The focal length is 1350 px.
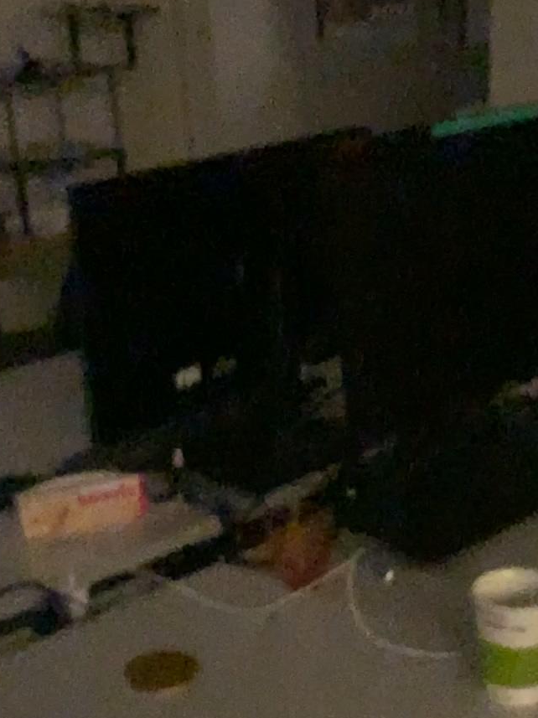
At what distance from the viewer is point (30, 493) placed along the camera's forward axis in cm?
189

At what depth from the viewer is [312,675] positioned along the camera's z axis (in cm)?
147

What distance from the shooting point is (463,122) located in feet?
5.63

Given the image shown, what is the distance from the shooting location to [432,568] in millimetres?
1682

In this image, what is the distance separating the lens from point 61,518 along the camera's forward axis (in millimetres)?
1837

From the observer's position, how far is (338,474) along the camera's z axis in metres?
1.82
